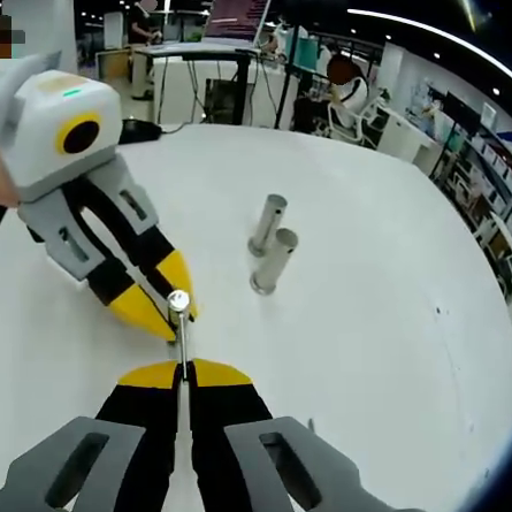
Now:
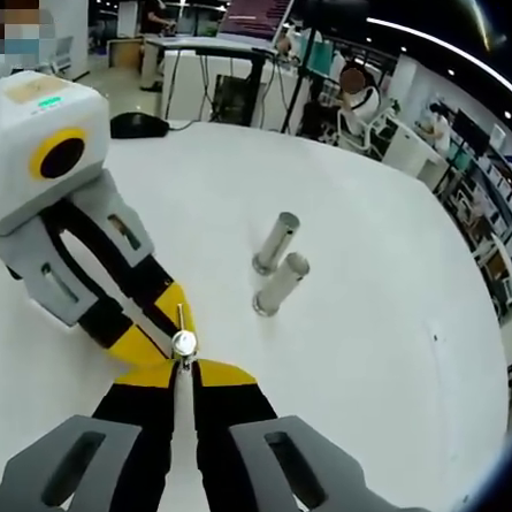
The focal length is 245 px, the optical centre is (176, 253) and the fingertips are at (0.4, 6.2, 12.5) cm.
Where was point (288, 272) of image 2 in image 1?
[279, 246]
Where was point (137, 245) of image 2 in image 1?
[144, 217]
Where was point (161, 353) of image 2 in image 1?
[159, 314]
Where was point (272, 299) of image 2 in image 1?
[268, 278]
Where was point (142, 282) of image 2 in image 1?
[146, 249]
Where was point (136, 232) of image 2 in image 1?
[143, 206]
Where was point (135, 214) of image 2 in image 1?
[143, 190]
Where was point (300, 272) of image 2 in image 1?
[290, 244]
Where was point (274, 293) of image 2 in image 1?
[270, 272]
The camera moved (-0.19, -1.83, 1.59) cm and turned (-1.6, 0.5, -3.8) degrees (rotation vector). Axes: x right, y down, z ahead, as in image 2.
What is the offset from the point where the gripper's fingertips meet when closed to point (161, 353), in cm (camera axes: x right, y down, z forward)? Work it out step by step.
Same point in image 1: (159, 314)
Lens distortion: too large to triangulate
Depth ≈ 13.1 cm
Right of the camera ≈ -0.9 cm
Down from the camera ≈ 5.7 cm
Offset = (right, down, depth) − fingertips = (-0.9, 5.7, 13.1) − (0.4, 6.2, 12.5) = (-1.3, -0.5, 0.6) cm
Would the fingertips close on that exact spot? maybe
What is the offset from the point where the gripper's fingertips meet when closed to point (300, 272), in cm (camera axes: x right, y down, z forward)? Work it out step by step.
Same point in image 1: (290, 244)
Lens distortion: large, but it has little effect on this depth
With the camera's turn undone = (290, 244) rotated by (1.6, -0.5, 3.8) degrees = (288, 245)
Shift in y = 245 − 272 = -27 px
Pixels from centre = 245 − 253 = -8 px
Depth = (focal length × move down − pixels from centre × move ahead) / shift = (245 × (-1.83) − (-8) × 1.59) / (-27) = (-448.35 − (-12.72)) / (-27) = -435.63 / (-27) = 16.1 cm
Right of the camera ≈ 9.0 cm
Down from the camera ≈ 1.3 cm
Offset = (right, down, depth) − fingertips = (9.0, 1.3, 16.1) − (0.4, 6.2, 12.5) = (8.6, -4.9, 3.6) cm
Would the fingertips close on that exact spot? no
